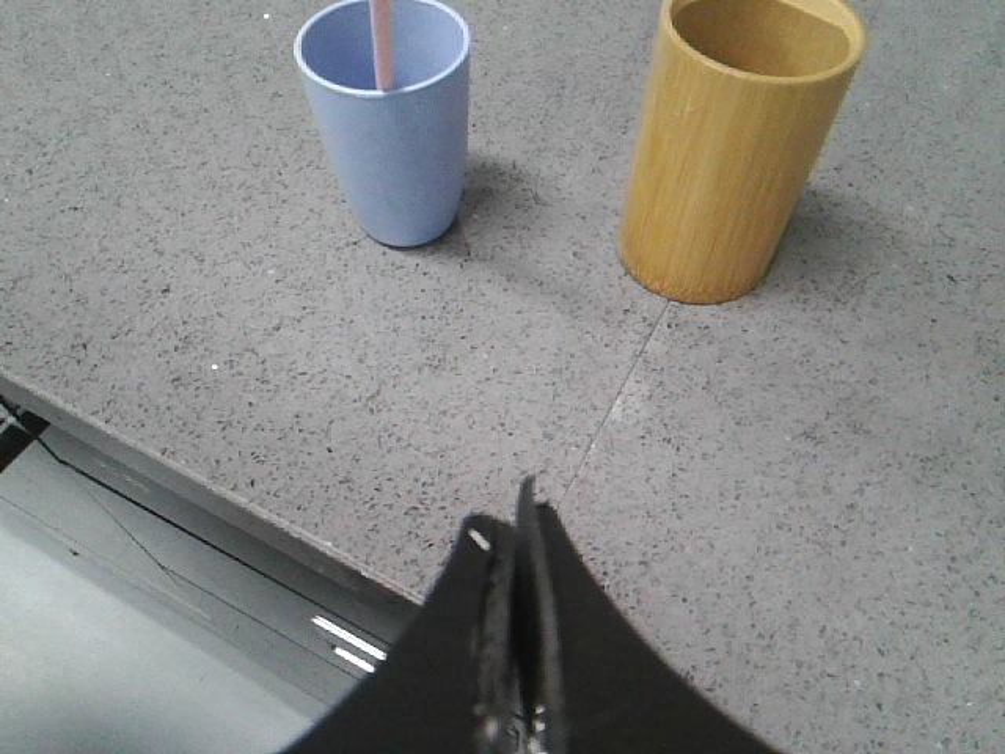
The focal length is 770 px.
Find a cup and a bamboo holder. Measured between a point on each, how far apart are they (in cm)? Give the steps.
Cup: pixel (396, 142), depth ≈ 34.7 cm
Bamboo holder: pixel (796, 58), depth ≈ 34.7 cm
Difference across the image ≈ 18.2 cm
Depth difference = 34.7 − 34.7 = 0.0 cm
Total distance = √(difference across the image² + depth difference²) = √(18.2² + 0.0²) = 18.2 cm
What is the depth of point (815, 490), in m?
0.334
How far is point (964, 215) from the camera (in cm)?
43.4
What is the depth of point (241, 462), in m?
0.343
